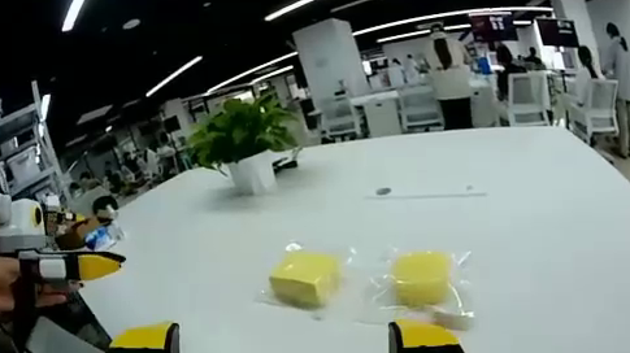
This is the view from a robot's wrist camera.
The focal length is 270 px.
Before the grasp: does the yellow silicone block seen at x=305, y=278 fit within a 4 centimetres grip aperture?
No
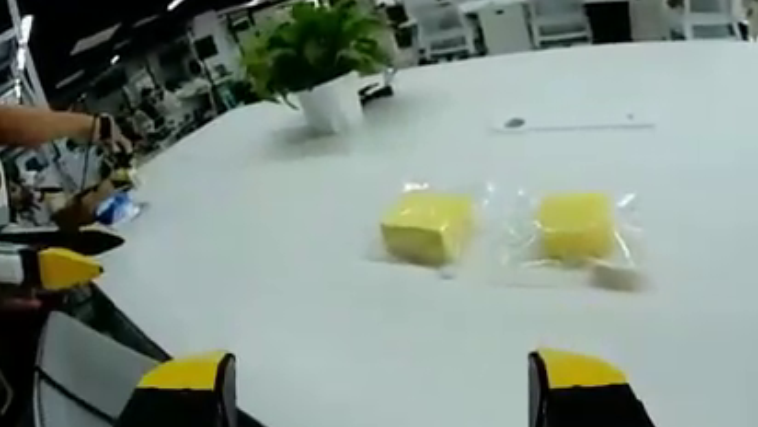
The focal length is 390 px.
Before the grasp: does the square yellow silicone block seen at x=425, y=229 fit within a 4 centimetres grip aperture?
No
